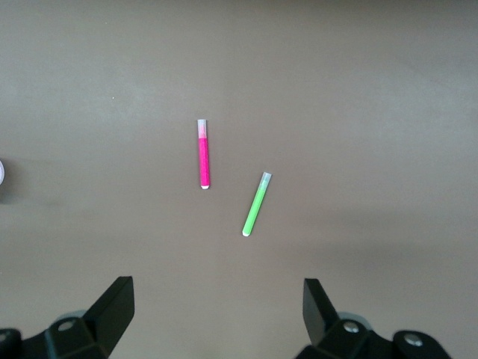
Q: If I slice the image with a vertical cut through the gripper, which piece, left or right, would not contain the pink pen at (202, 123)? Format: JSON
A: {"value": "right"}
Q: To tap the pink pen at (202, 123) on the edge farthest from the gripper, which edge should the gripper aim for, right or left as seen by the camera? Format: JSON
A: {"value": "left"}
